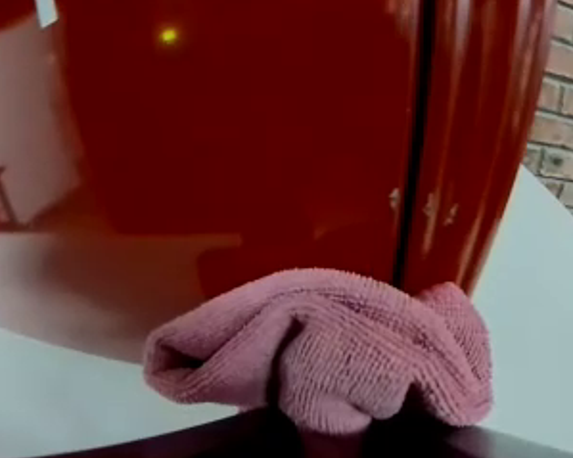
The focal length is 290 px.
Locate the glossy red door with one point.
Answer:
[173,46]

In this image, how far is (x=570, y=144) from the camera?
0.35 m

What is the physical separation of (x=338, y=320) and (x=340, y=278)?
1.2 cm

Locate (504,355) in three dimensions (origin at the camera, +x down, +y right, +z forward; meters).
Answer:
(0.071, 0.122, 0.126)

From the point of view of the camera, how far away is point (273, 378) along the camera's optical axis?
0.08 metres

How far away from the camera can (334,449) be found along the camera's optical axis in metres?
0.07

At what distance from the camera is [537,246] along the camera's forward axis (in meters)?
0.19

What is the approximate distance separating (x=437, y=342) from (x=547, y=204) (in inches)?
11.69

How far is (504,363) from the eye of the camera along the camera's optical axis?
12.3 centimetres

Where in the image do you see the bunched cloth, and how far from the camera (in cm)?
(322, 355), 7.3 cm

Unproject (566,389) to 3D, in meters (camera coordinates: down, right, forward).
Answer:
(0.087, 0.150, 0.099)

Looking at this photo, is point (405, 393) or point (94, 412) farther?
point (94, 412)

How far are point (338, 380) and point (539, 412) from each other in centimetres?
12.7

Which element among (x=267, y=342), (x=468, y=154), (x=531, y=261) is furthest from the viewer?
(x=531, y=261)

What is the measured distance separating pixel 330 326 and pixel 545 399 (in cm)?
14.0

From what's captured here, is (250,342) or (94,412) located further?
(94,412)

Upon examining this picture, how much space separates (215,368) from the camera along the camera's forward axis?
0.08 m

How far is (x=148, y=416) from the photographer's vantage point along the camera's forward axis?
13.5 centimetres

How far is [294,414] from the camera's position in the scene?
0.07m
